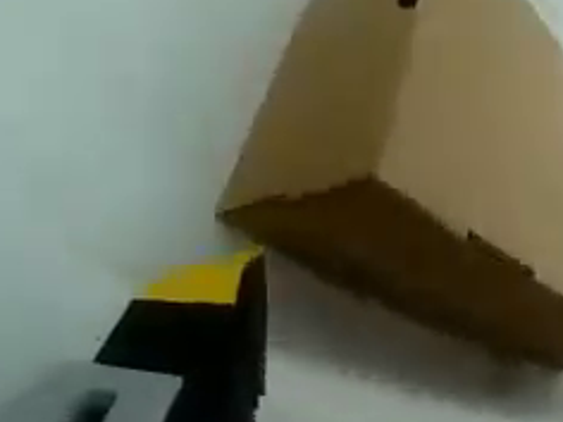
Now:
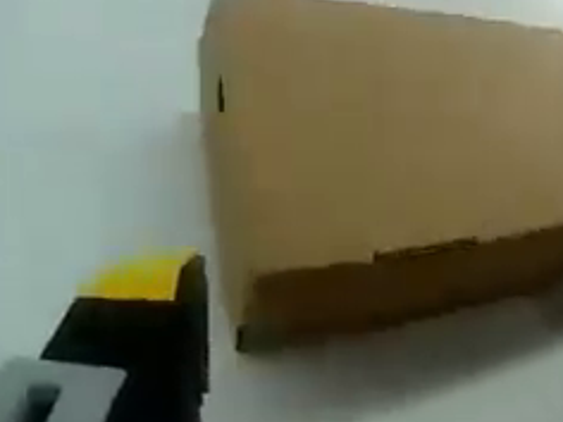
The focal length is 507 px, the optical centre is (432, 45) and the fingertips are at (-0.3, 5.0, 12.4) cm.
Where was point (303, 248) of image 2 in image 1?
[420, 184]
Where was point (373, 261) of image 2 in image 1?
[465, 237]
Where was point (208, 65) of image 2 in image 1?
out of view
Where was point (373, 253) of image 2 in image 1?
[468, 230]
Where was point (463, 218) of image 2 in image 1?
[531, 246]
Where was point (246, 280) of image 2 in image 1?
[349, 175]
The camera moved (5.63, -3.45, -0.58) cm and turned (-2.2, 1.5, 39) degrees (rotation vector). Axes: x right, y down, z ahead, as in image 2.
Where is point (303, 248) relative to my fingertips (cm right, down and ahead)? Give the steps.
Match in image 1: (420, 184)
Lens distortion: noticeable, but triangulation still works here
Without the rotation = (420, 184) rotated by (2.2, -1.5, -39) degrees = (491, 146)
Parallax in x = 491 - 303 = 188 px
Pixels from centre = 491 - 432 = 59 px
Depth = (focal length · move right - pixels from centre · move ahead) / parallax = (507 · 5.63 - 59 · (-0.58)) / 188 = (2854.41 - (-34.22)) / 188 = 2888.63 / 188 = 15.4 cm
Right of the camera ≈ -4.3 cm
Down from the camera ≈ 6.7 cm
From the fingertips = (right, down, depth) - fingertips = (-4.3, 6.7, 15.4) - (-0.3, 5.0, 12.4) = (-4.0, 1.7, 3.0) cm
Between the fingers? no
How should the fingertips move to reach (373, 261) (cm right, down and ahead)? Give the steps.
Match in image 1: (465, 237)
Lens distortion: noticeable, but triangulation still works here
Without the rotation = (465, 237) rotated by (2.2, -1.5, -39) degrees = (558, 158)
Parallax in x = 558 - 373 = 185 px
Pixels from centre = 558 - 432 = 126 px
Depth = (focal length · move right - pixels from centre · move ahead) / parallax = (507 · 5.63 - 126 · (-0.58)) / 185 = (2854.41 - (-73.08)) / 185 = 2927.49 / 185 = 15.8 cm
Right of the camera ≈ -2.0 cm
Down from the camera ≈ 7.2 cm
From the fingertips = (right, down, depth) - fingertips = (-2.0, 7.2, 15.8) - (-0.3, 5.0, 12.4) = (-1.7, 2.2, 3.4) cm
Between the fingers? no
